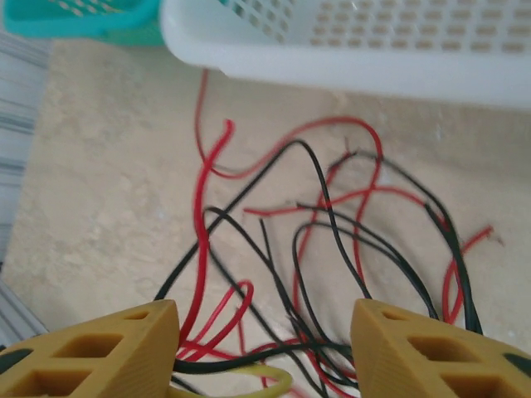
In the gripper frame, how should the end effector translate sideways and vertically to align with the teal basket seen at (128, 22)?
left: 9.5 cm, up: 7.9 cm

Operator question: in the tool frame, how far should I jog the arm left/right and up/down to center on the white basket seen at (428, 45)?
right: 10.3 cm, up: 6.6 cm

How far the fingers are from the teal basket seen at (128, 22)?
21.9 cm

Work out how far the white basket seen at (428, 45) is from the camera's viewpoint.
20.8 cm

